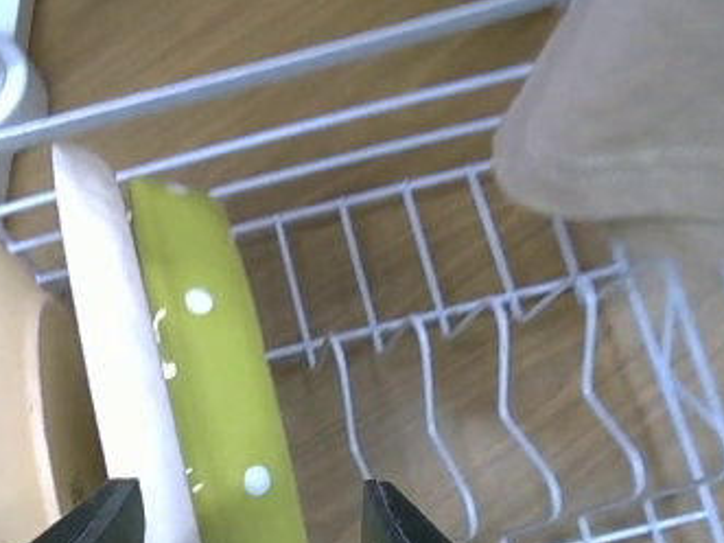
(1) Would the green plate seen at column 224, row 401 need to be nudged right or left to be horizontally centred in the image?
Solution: right
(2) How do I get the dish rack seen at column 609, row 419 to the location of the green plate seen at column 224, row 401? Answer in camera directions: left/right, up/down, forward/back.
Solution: 15.6 cm to the left / 1.0 cm up / 17.7 cm back
